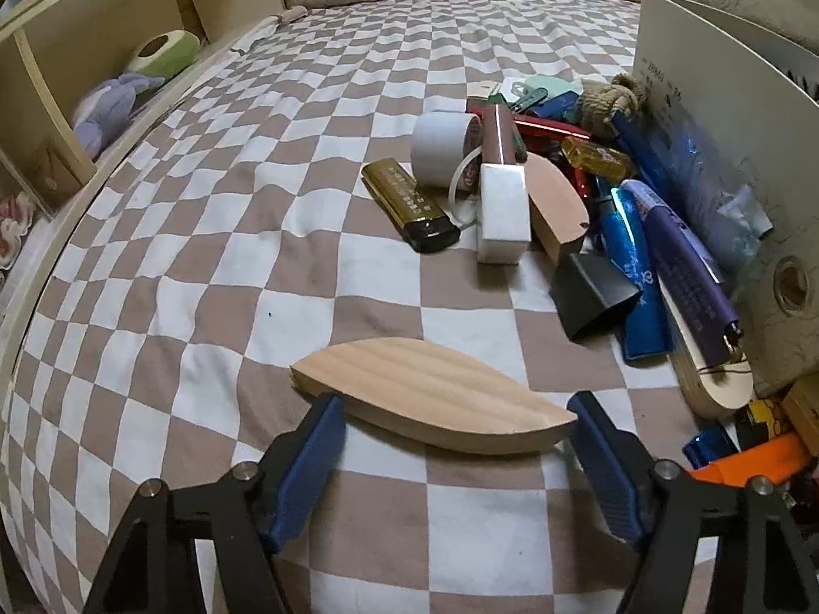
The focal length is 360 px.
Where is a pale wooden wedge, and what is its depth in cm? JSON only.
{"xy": [425, 392], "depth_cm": 11.4}
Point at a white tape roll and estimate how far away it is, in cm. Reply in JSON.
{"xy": [444, 137], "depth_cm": 17.1}
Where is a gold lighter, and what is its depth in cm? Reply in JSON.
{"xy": [421, 222], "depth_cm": 17.6}
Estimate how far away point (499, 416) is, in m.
0.107
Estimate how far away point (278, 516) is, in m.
0.062
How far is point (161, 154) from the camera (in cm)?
26.5
